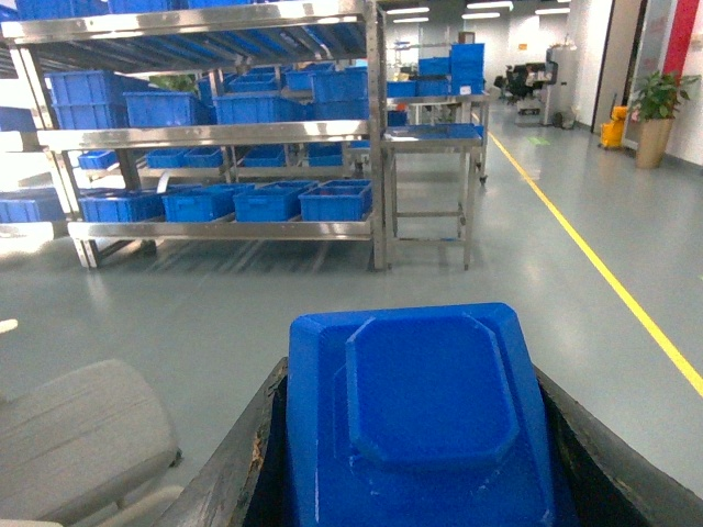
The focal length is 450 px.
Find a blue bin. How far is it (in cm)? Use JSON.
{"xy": [415, 428], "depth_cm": 6.8}
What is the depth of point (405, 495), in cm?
6.7
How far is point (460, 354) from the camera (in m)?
0.076
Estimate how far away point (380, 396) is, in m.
0.071
